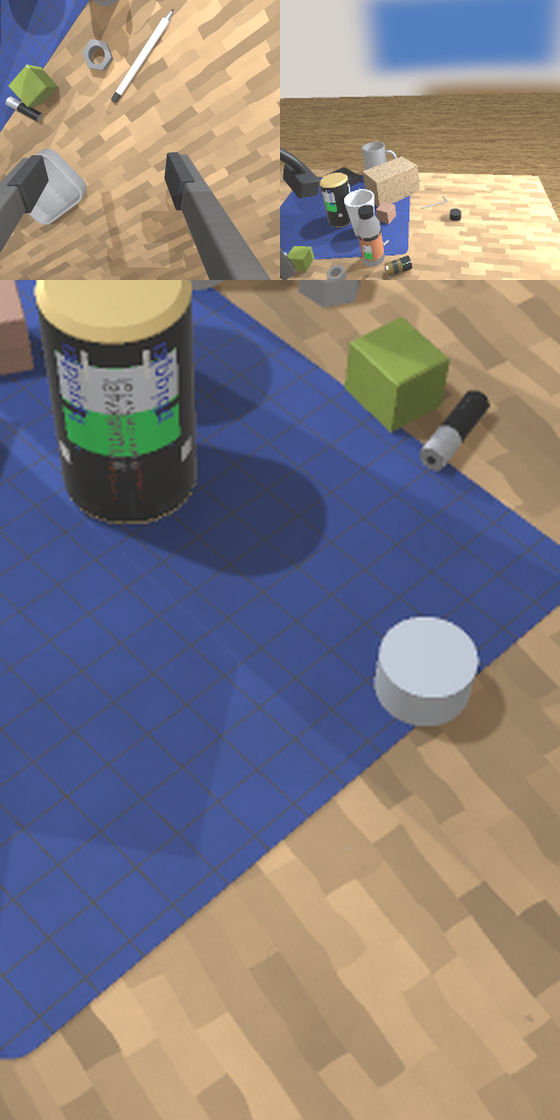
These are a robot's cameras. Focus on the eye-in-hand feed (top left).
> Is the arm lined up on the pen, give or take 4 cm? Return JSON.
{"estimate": false}
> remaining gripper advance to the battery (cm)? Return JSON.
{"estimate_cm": 15.4}
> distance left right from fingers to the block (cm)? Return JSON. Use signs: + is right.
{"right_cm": -9.9}
